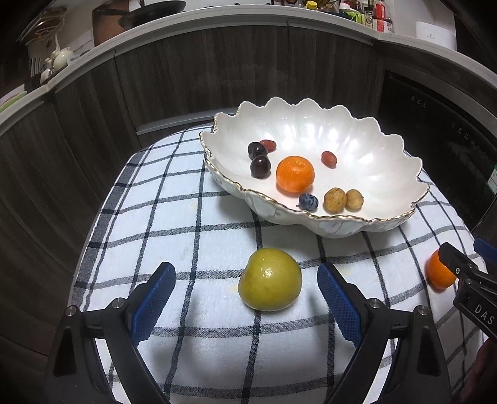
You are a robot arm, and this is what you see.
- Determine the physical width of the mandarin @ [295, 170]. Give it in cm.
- Looks like 4.4 centimetres.
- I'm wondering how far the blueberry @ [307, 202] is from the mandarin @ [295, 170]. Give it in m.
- It comes to 0.037 metres.
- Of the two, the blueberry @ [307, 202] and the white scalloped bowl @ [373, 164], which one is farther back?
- The white scalloped bowl is the farther one.
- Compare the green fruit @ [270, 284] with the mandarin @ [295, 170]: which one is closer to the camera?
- It looks like the green fruit is nearer.
